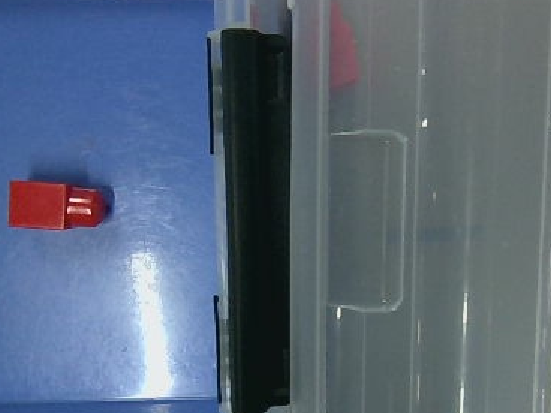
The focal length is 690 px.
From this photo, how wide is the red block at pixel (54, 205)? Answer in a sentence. I'd estimate 3.0cm.
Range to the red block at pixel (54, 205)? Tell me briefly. Around 45.5cm.
